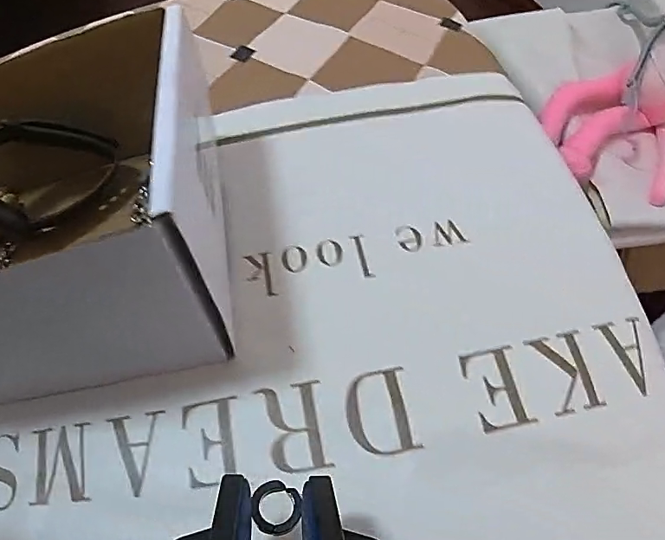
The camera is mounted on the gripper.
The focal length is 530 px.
### depth from camera for pixel (195, 301)
Tell me briefly.
Somewhere near 14.1 cm.

### Depth-wise, which is further back, pixel (619, 179) or pixel (452, 409)? Tell me briefly.
Pixel (619, 179) is the farther one.

### Is pixel (485, 339) more remote from the camera than pixel (363, 528)?
Yep

### Is pixel (594, 383) more than 30 cm from where the picture was taken?
Nope

### Pixel (594, 383) to pixel (485, 339), how far? Tell me briefly.
About 4.0 cm.

### At what distance from the camera does pixel (189, 437) appear? Tell me briefly.
Somewhere near 15.6 cm.

### Find the distance between pixel (619, 179) and pixel (195, 301). Tell me briefly.
55.0 cm or so.

### need distance pixel (189, 437) to pixel (363, 528)
Tell me briefly.
6.1 cm or so.

